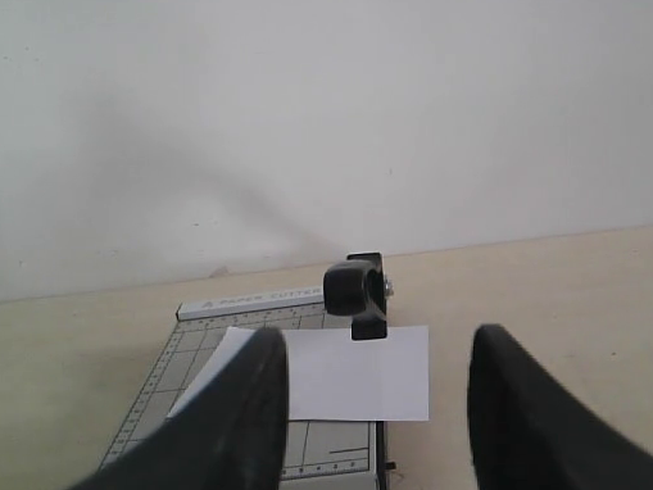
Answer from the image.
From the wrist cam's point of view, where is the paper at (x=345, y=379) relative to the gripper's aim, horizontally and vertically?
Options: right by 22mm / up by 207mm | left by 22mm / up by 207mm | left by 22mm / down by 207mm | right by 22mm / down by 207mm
left by 22mm / down by 207mm
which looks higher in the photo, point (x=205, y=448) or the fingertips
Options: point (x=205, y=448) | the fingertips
the fingertips
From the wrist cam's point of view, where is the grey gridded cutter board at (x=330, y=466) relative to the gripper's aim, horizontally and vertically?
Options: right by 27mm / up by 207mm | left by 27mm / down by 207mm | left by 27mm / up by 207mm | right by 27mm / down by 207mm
left by 27mm / down by 207mm
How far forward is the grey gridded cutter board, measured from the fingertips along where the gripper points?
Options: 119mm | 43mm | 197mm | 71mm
197mm
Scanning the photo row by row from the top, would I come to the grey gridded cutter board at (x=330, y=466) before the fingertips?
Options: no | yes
no
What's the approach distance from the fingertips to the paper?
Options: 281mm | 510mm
281mm
